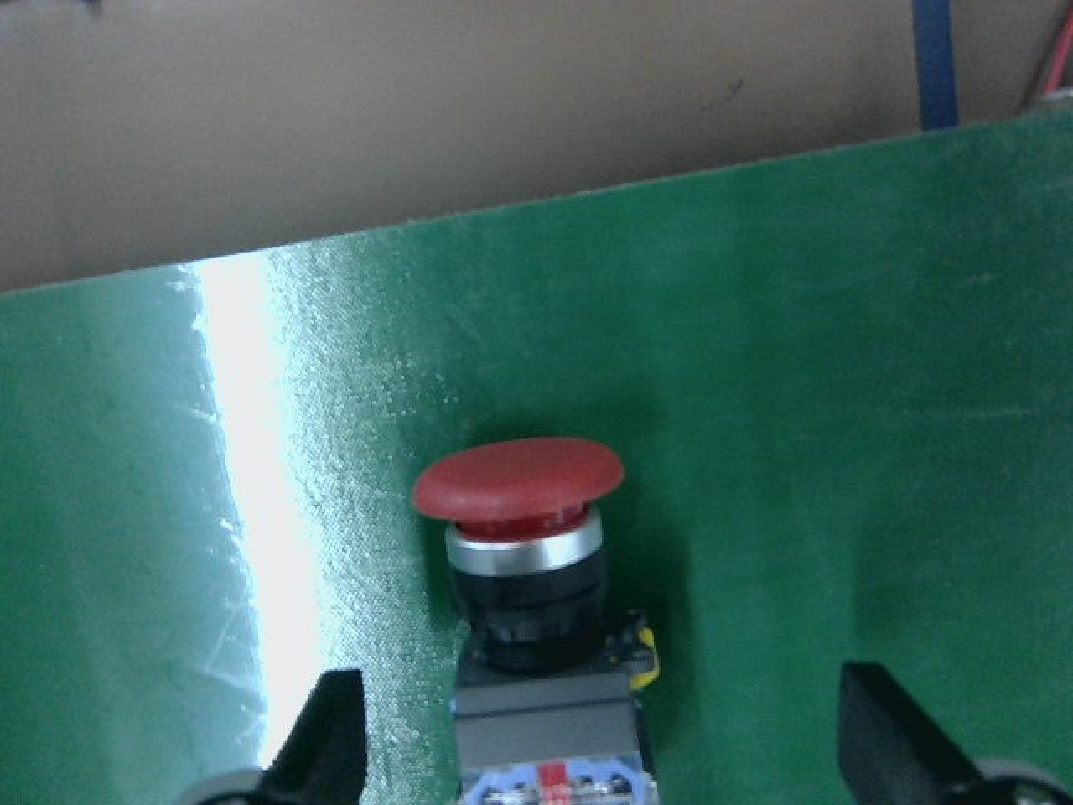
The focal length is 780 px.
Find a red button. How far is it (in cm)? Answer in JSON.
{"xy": [530, 487], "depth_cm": 14.3}
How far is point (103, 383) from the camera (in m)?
0.169
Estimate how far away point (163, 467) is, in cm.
17.0
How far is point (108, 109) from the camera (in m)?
0.230
